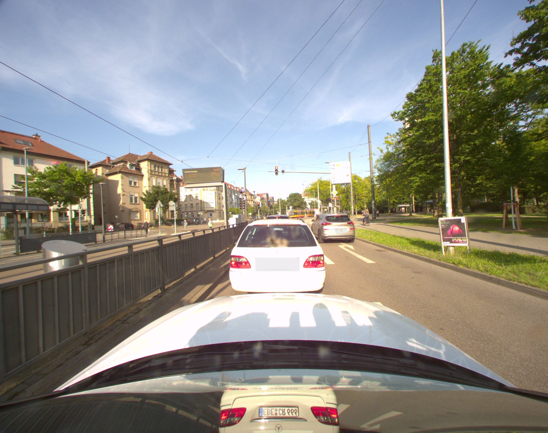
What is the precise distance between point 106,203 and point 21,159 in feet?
49.9

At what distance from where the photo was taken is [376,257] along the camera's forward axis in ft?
23.6

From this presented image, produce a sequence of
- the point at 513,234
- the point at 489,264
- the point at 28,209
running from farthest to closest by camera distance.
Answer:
the point at 28,209 → the point at 513,234 → the point at 489,264

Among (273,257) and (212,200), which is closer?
(273,257)

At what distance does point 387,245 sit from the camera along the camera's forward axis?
29.7 feet

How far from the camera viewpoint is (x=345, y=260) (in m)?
6.87

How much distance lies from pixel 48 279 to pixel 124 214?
46.6 m

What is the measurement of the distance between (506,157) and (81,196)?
4779 centimetres

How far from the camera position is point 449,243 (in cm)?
654

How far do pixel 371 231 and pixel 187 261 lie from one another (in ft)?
41.6

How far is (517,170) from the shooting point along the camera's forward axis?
1092cm

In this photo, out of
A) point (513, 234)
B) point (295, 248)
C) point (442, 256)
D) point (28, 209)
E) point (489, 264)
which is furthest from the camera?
point (28, 209)

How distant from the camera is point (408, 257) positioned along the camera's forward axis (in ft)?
23.6

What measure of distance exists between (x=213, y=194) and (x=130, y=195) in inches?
1235

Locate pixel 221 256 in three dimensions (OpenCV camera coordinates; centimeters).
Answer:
(-189, 136, 683)

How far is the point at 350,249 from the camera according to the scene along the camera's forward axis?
8.95 m

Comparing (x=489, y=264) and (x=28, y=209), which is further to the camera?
(x=28, y=209)

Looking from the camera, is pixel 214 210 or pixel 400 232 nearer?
pixel 400 232

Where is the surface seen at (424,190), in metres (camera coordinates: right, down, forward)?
(11.70, -1.97, 16.31)

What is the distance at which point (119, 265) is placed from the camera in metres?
2.74

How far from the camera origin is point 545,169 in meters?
8.68

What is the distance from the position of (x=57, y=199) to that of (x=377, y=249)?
40568 millimetres

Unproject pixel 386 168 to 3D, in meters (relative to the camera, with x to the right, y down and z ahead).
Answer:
(11.25, -4.76, 21.26)
